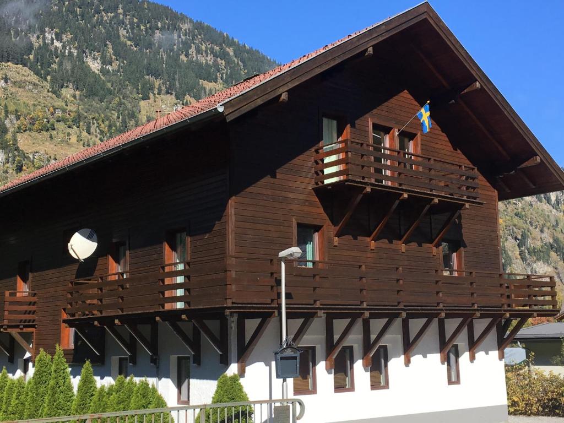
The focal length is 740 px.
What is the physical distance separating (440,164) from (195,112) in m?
8.43

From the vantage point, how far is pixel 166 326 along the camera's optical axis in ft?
66.0

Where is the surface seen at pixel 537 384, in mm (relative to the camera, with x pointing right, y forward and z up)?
(9145, 26453, -6185)

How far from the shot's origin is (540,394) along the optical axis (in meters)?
26.2

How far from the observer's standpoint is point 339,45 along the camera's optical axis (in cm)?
1978

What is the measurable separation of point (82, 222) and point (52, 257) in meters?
2.16

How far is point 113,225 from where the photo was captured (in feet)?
73.6

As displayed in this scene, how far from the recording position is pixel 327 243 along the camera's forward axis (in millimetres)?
20312

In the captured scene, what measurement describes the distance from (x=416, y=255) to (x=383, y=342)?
3.04 metres

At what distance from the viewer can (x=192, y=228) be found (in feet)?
63.9

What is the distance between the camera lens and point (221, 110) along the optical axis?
55.5 feet

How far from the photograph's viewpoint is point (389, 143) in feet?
75.5

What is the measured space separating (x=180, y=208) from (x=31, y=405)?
23.3ft

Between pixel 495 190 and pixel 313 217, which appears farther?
pixel 495 190

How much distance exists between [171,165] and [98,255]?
4.48 meters

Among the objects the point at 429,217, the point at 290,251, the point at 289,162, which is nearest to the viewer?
the point at 290,251

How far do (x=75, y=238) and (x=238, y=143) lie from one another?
650 cm

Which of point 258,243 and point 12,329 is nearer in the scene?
point 258,243

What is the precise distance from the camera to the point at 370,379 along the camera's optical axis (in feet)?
68.8

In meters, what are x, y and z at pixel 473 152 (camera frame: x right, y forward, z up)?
(6.60, 25.45, 2.02)

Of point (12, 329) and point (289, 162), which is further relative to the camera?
point (12, 329)

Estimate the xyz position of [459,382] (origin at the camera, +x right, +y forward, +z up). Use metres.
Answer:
(5.61, 23.38, -5.41)

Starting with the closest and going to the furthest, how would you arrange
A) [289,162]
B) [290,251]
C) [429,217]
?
[290,251]
[289,162]
[429,217]
